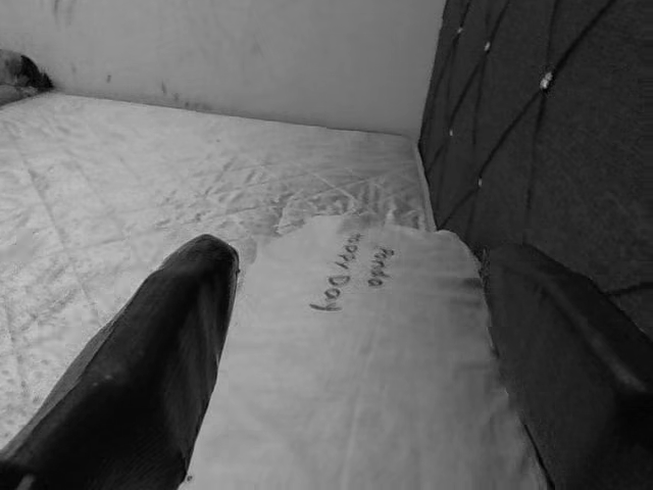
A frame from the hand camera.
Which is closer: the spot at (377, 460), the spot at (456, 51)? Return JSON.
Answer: {"answer": "spot at (377, 460)"}
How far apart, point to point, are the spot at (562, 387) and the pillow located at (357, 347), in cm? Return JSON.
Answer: {"answer_cm": 29.5}
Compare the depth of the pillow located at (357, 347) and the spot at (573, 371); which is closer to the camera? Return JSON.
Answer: {"answer": "spot at (573, 371)"}
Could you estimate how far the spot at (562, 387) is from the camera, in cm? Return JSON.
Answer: {"answer_cm": 7.1}
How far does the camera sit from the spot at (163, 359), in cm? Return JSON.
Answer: {"answer_cm": 6.2}
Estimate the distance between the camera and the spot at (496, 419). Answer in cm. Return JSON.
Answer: {"answer_cm": 33.0}
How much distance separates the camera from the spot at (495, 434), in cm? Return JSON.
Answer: {"answer_cm": 31.7}
